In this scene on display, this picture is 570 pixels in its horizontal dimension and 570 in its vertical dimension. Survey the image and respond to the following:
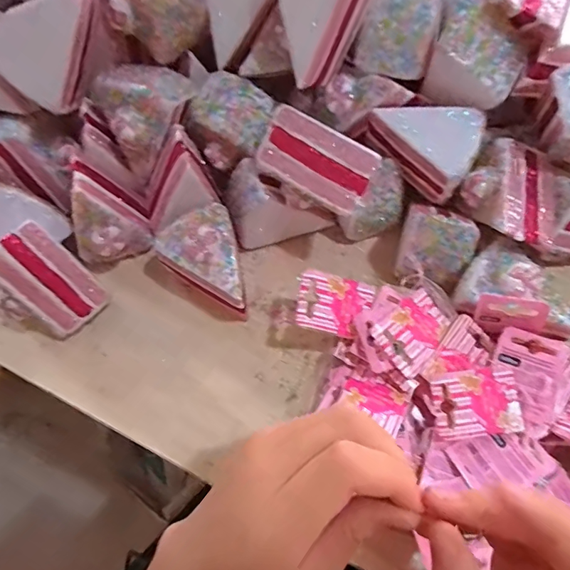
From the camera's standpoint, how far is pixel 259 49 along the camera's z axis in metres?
0.374

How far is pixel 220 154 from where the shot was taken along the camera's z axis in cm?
38.2

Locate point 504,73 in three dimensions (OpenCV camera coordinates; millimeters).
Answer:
(161, -153, 326)

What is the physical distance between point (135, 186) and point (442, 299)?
0.274 metres

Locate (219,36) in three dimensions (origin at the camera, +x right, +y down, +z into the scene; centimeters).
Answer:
(-5.1, -19.8, 37.5)

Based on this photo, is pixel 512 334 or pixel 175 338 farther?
pixel 175 338

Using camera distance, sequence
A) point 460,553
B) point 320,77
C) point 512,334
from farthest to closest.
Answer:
point 320,77 → point 512,334 → point 460,553

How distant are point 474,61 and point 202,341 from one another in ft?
0.964

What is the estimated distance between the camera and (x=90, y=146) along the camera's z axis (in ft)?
1.160

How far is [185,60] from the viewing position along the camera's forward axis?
389 mm

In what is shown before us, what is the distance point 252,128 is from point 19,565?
3.608 ft

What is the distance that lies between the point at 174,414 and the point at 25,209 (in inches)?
8.04

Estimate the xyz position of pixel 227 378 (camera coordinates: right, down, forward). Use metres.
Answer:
(-0.046, 0.076, 0.354)

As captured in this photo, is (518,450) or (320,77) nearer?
(518,450)

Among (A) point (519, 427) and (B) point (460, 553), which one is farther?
(A) point (519, 427)

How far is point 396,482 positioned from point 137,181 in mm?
332

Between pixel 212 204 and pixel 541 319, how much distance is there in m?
0.258

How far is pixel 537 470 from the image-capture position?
0.269 m

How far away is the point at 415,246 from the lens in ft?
1.117

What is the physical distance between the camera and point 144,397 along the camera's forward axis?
0.371 m

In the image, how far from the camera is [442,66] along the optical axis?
1.067 ft

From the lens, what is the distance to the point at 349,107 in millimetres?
359

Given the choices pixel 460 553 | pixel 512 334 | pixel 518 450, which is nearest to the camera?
pixel 460 553
